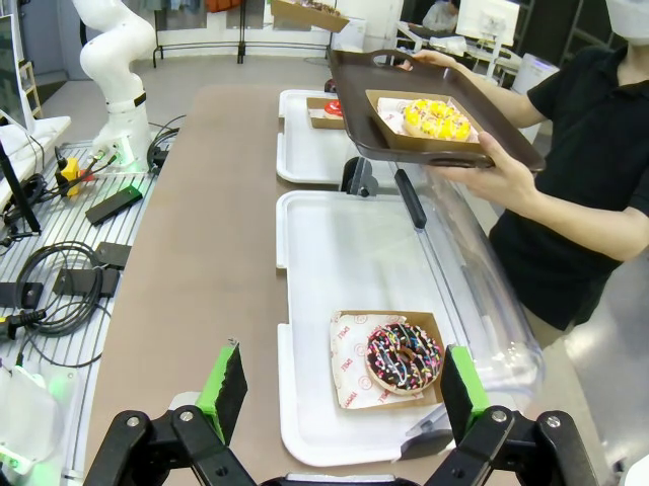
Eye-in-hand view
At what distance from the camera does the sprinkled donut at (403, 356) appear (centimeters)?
41.7 centimeters
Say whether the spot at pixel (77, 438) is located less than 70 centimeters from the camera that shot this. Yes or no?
Yes
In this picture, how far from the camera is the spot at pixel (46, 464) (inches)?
15.1 inches
